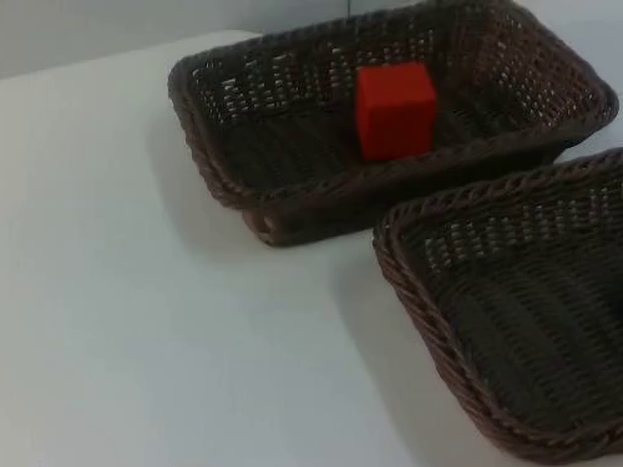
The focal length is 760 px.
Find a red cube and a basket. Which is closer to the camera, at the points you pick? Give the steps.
Red cube: pixel (396, 100), depth ≈ 54.5 cm
Basket: pixel (264, 105), depth ≈ 62.9 cm
Compare the depths: 54.5 < 62.9
Closer: red cube
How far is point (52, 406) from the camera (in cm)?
48.4
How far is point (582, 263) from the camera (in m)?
0.507
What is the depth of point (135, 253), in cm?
56.7
